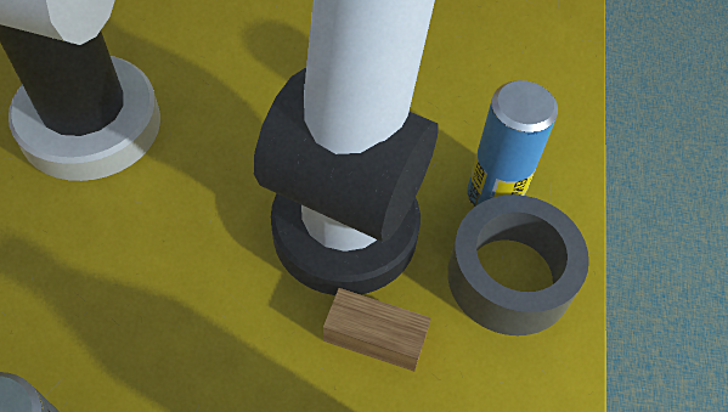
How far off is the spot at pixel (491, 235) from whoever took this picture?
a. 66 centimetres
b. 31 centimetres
a

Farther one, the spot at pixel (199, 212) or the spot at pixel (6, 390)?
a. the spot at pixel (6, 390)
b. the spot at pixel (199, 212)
b

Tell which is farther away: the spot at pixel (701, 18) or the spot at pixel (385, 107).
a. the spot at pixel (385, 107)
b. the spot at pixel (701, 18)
b

